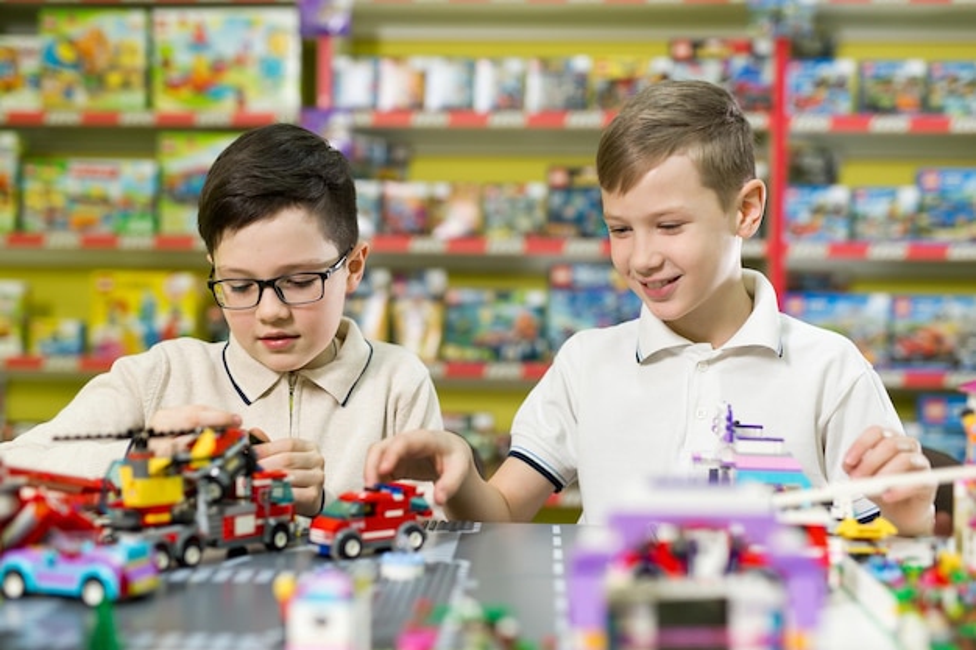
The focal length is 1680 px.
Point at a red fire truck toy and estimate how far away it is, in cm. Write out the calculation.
Position in the image: (371, 521)
Endpoints: (309, 536), (429, 507)
Span in the image = sqrt((429 - 309)^2 + (536 - 507)^2) = 123 px
True span: about 9.3 cm
Distance = focal length * true span / span in the image = 1680 * 9.3 / 123 = 127.0 cm
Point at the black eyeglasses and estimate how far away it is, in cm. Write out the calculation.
Position in the image: (279, 284)
Endpoints: (214, 296), (342, 267)
Span in the image = sqrt((342 - 214)^2 + (296 - 267)^2) = 131 px
True span: about 11.7 cm
Distance = focal length * true span / span in the image = 1680 * 11.7 / 131 = 150.0 cm
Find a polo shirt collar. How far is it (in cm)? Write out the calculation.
Position in the image: (742, 339)
Endpoints: (638, 342), (778, 312)
Span in the image = sqrt((778 - 638)^2 + (342 - 312)^2) = 143 px
True span: about 13.7 cm
Distance = focal length * true span / span in the image = 1680 * 13.7 / 143 = 161.0 cm
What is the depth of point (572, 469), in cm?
166.4
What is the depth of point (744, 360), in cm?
159.4
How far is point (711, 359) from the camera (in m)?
1.60
